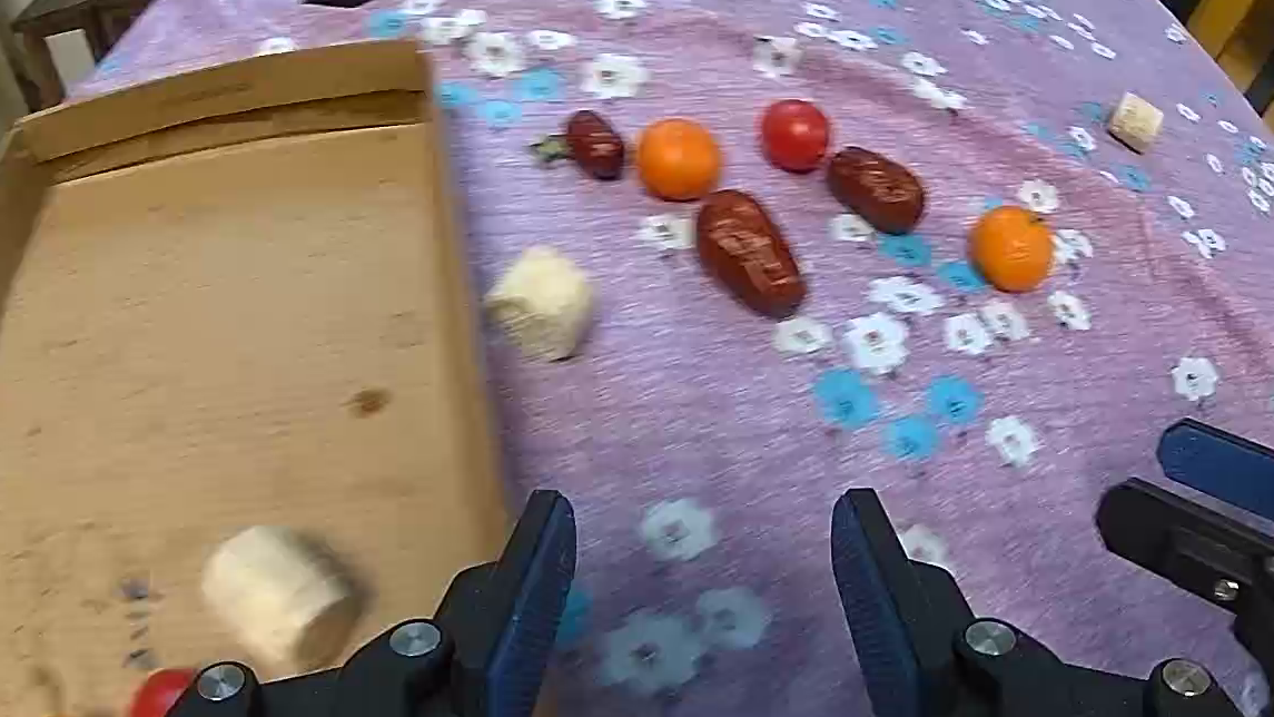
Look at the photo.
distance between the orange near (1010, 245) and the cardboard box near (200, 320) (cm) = 30.2
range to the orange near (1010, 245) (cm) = 25.4
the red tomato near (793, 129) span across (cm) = 2.9
